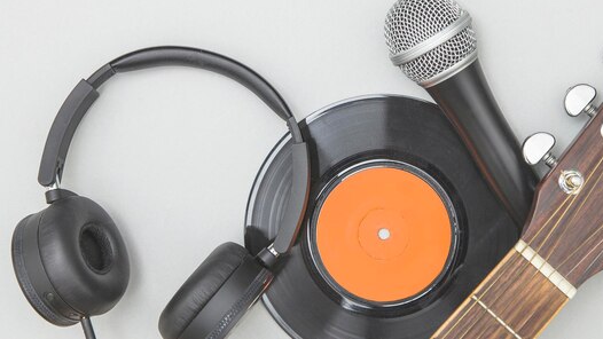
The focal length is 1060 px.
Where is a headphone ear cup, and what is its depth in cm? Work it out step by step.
Position in the image: (70, 260)
Edges: (57, 199), (83, 315)
Size in the image = √((83 - 57)² + (315 - 199)²) = 119 px
True size ≈ 6.9 cm
Distance = focal length × true size / size in the image = 1060 × 6.9 / 119 = 61.5 cm
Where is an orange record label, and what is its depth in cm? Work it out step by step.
Position in the image: (384, 235)
Edges: (330, 191), (437, 277)
Size in the image = √((437 - 330)² + (277 - 191)²) = 137 px
True size ≈ 8.5 cm
Distance = focal length × true size / size in the image = 1060 × 8.5 / 137 = 65.8 cm
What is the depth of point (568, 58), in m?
0.68
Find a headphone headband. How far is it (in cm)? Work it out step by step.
Position in the image: (180, 60)
Edges: (70, 94), (306, 154)
Size in the image = √((306 - 70)² + (154 - 94)²) = 244 px
True size ≈ 15.0 cm
Distance = focal length × true size / size in the image = 1060 × 15.0 / 244 = 65.2 cm
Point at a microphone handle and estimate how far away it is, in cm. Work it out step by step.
Position in the image: (487, 139)
Edges: (454, 75), (527, 217)
Size in the image = √((527 - 454)² + (217 - 75)²) = 160 px
True size ≈ 9.5 cm
Distance = focal length × true size / size in the image = 1060 × 9.5 / 160 = 62.9 cm
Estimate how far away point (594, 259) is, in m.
0.60
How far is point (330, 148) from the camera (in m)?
0.66
